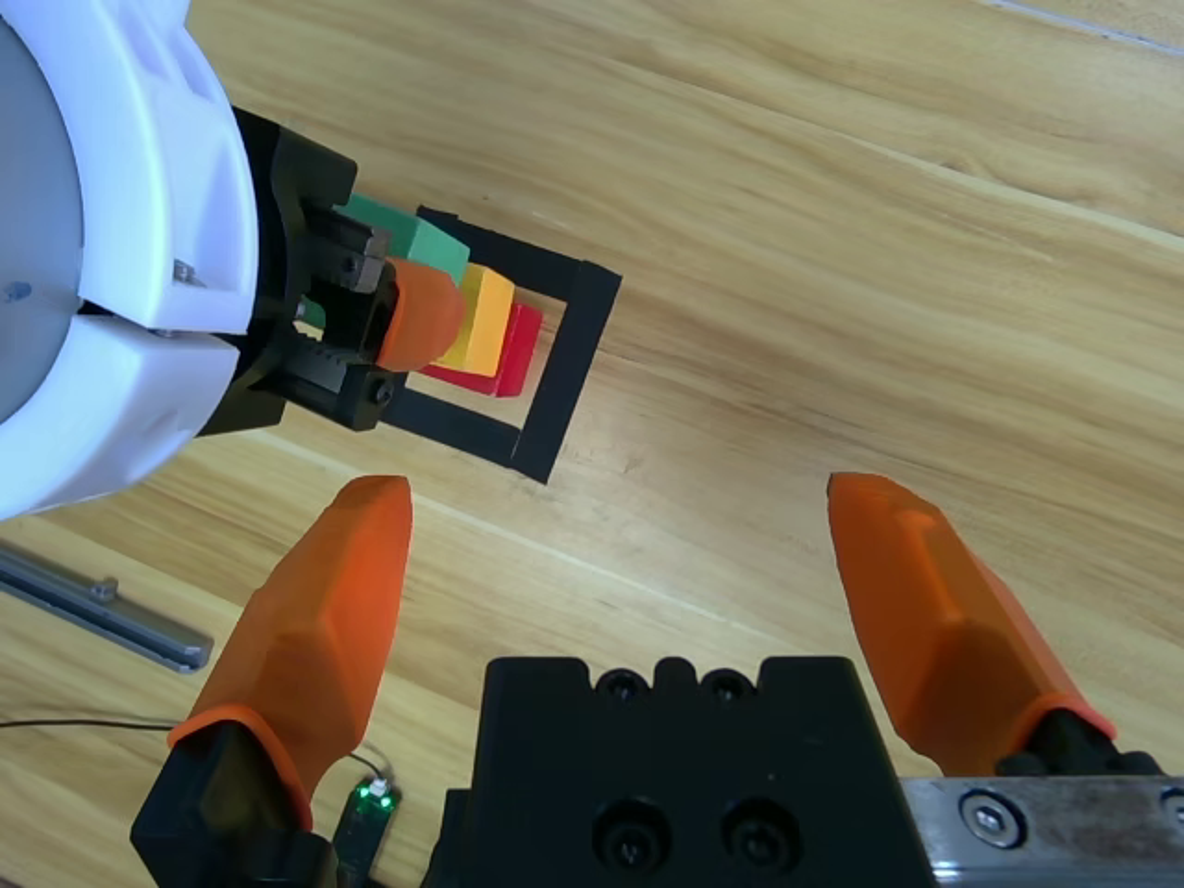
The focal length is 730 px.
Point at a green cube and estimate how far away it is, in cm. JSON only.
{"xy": [431, 245], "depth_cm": 21.8}
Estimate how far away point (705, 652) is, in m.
0.339
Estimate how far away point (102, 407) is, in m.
0.098
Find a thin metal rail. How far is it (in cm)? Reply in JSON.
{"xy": [91, 609], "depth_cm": 37.3}
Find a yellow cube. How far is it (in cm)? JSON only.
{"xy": [485, 317], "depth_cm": 26.6}
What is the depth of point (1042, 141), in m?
0.297
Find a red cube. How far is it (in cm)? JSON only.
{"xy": [517, 350], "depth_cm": 31.0}
